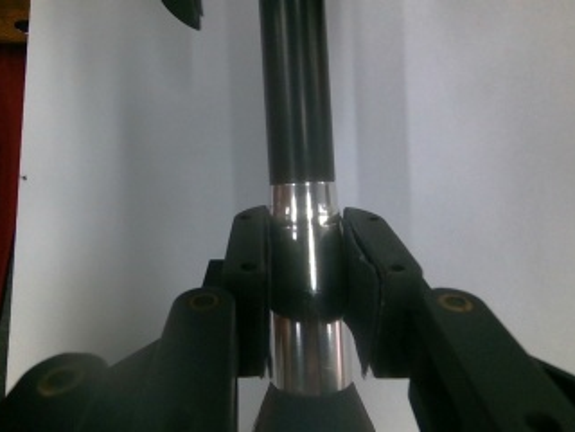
From where the picture was taken, the point at (x=212, y=162) is about 15.4 cm away.
The depth of the point at (x=263, y=162) exceeds that of the point at (x=318, y=99) by 6.9 cm.
The range from the camera to the point at (x=209, y=146) is 15.4 cm.
From the lens, the point at (x=126, y=49) is about 15.4 cm away.
